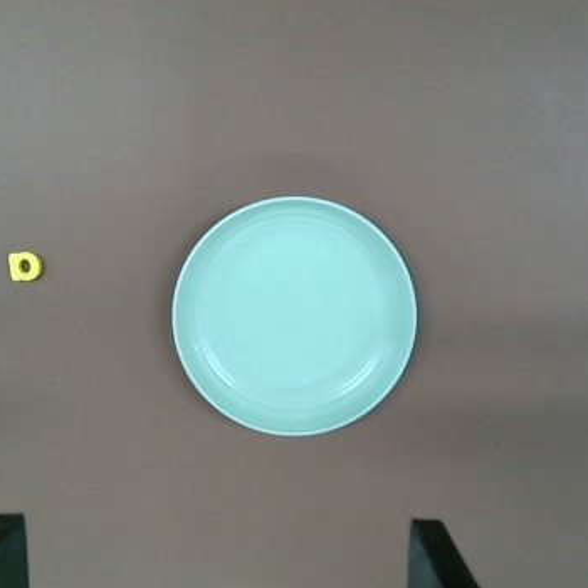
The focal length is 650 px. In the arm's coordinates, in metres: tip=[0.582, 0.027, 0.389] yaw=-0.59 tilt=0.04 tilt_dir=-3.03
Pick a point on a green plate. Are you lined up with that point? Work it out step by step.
Green plate: at (294, 315)
Going straight down, the gripper lands at: (262, 302)
Offset right in the image ~ 0.027 m
Offset up in the image ~ -0.010 m
Image right, in the arm's axes = (cos(yaw), sin(yaw)) = (cos(-0.59), sin(-0.59)) = (0.831, -0.556)
Image up, in the arm's axes = (-sin(yaw), cos(yaw)) = (0.556, 0.831)
Move = offset right * image right + offset up * image up = 0.027 * (0.831, -0.556) + (-0.010) * (0.556, 0.831) = (0.017, -0.023) m
Target = tip + move = (0.582, 0.027) + (0.017, -0.023) = (0.599, 0.004) m
Length of the move = sqrt(0.017**2 + (-0.023)**2) = 0.029 m
Lined up (within 0.02 m)? 0.029 >= 0.02, so no
